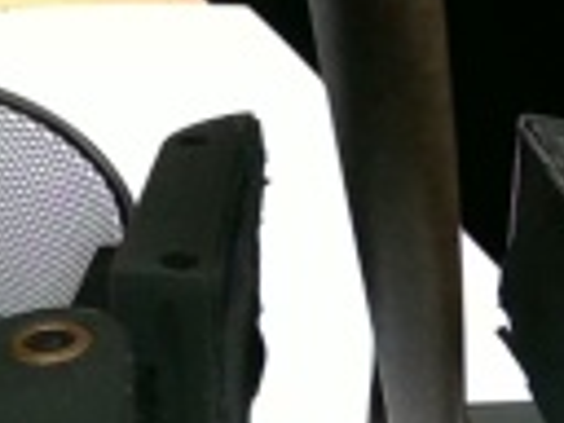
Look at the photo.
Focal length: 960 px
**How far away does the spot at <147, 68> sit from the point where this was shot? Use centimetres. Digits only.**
51.8

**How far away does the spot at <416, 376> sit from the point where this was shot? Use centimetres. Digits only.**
10.0

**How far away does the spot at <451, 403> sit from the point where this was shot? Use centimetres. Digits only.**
10.5

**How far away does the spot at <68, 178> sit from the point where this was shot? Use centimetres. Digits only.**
28.6

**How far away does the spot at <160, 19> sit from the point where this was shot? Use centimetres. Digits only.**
56.0

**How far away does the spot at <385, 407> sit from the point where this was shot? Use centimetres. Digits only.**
11.0

